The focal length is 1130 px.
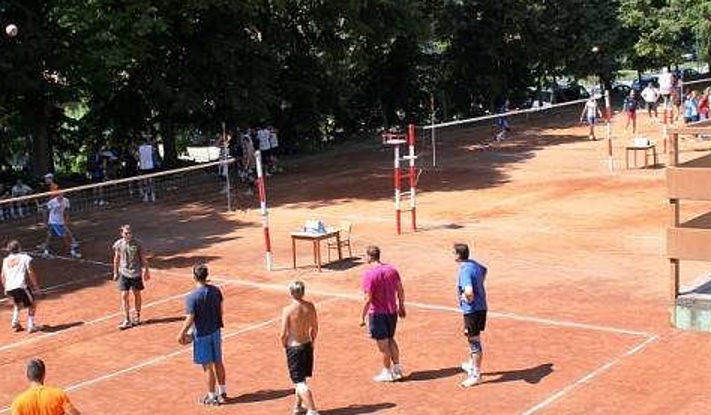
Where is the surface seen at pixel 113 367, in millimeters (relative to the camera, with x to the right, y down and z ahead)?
(-3620, 2397, 16762)

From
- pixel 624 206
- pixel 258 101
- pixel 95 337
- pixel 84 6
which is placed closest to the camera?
pixel 95 337

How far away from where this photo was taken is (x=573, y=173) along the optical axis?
3556 centimetres

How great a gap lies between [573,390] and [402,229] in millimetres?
12699

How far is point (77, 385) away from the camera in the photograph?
52.4 feet

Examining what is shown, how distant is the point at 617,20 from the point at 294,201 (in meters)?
35.8

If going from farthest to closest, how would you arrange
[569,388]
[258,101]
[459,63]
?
[459,63] > [258,101] > [569,388]

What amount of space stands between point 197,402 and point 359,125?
3965 centimetres

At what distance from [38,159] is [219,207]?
27.6ft

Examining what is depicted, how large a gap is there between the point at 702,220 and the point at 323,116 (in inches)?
1593

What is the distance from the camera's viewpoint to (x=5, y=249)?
91.2 feet

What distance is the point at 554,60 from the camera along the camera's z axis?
6038 centimetres

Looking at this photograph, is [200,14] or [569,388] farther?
[200,14]

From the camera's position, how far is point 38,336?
18971 millimetres

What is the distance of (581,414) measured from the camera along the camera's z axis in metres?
13.7

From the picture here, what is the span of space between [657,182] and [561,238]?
8956 millimetres

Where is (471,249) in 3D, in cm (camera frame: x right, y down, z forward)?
(246, 89, 2408)

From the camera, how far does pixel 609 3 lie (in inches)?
2543

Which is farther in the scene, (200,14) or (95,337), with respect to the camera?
(200,14)

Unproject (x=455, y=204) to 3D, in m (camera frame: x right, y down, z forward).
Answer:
(2.68, -0.08, 30.58)

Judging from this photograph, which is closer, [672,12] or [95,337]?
[95,337]

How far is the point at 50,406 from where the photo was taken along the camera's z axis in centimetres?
1043

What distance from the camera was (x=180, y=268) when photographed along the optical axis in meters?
23.8
